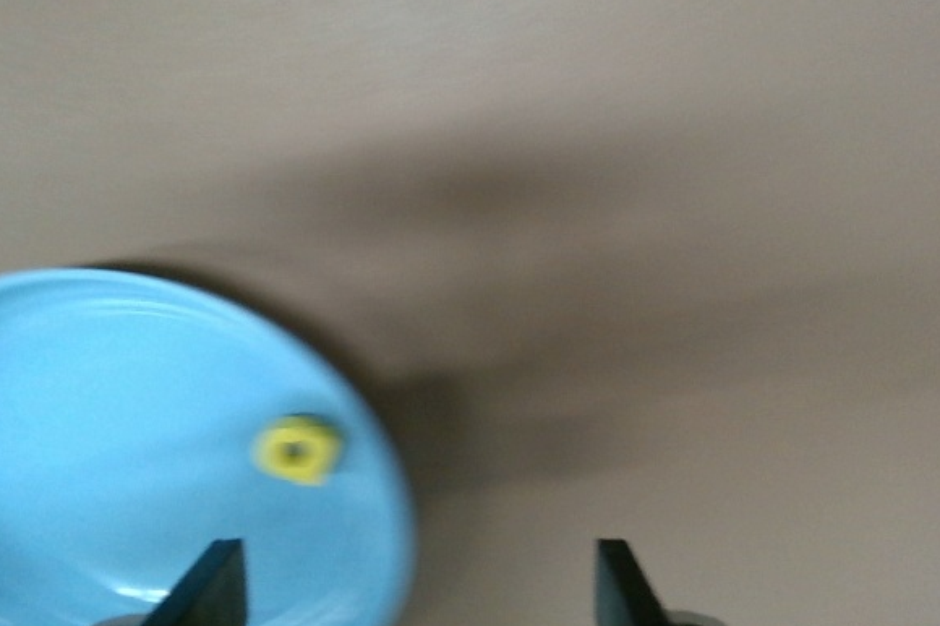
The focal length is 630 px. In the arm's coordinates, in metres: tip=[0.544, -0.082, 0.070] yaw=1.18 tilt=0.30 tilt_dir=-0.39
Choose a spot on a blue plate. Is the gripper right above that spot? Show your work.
Blue plate: pixel (109, 404)
Spot straight below the gripper: (434, 407)
Error right in the image ≈ -0.118 m
Error up in the image ≈ 0.008 m
Image right, in the arm's axes = (cos(yaw), sin(yaw)) = (cos(1.18), sin(1.18)) = (0.381, 0.925)
Image up, in the arm's axes = (-sin(yaw), cos(yaw)) = (-0.925, 0.381)
Move = error right * image right + error up * image up = -0.118 * (0.381, 0.925) + 0.008 * (-0.925, 0.381) = (-0.052, -0.106) m
Target = tip + move = (0.544, -0.082) + (-0.052, -0.106) = (0.492, -0.188) m
Distance to move = sqrt((-0.052)^2 + (-0.106)^2) = 0.118 m
Lined up (within 0.02 m)? 0.118 >= 0.02, so no
